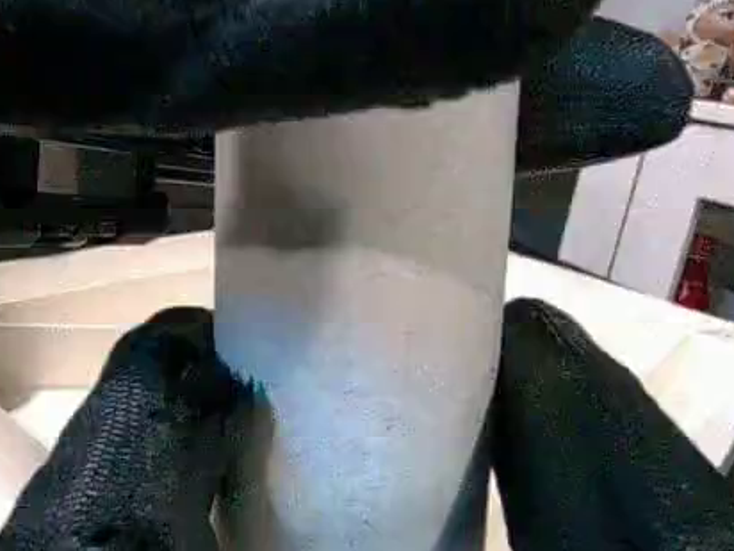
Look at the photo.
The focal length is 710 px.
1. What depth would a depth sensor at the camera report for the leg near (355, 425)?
It's about 8.1 cm away.
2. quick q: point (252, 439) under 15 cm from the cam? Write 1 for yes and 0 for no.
1
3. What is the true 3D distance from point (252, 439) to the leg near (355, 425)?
That's roughly 1.3 cm.
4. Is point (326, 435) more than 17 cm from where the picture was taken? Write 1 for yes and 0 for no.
0
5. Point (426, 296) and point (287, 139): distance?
I'd say 2.4 cm.
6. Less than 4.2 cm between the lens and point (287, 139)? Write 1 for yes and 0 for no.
0
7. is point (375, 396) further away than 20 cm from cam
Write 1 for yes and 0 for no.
0
